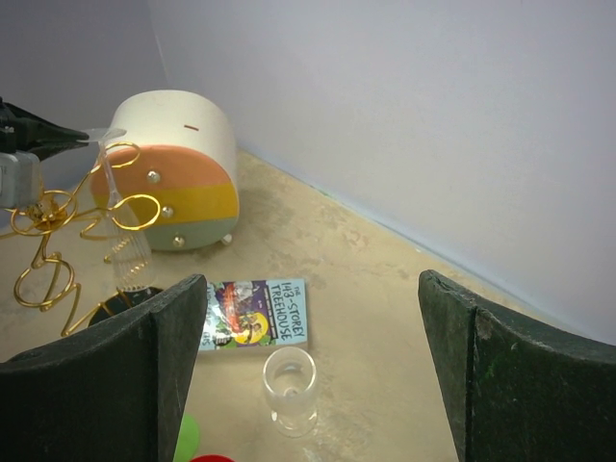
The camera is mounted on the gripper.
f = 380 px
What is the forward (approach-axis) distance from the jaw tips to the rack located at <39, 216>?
19.0 centimetres in the pointing direction.
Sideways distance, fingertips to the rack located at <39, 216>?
29.9 centimetres to the left, approximately.
